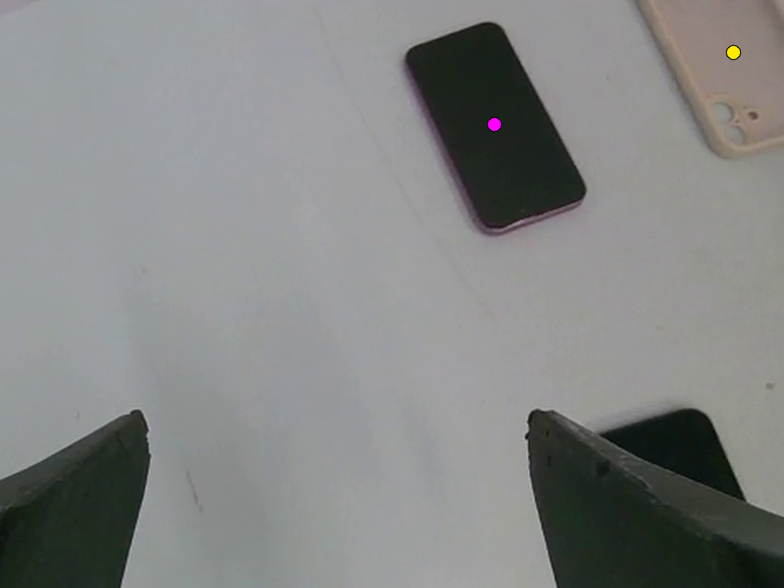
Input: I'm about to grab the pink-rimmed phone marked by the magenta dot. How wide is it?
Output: roughly 7.0 centimetres
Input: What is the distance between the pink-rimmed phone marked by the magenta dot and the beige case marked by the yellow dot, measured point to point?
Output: roughly 16.4 centimetres
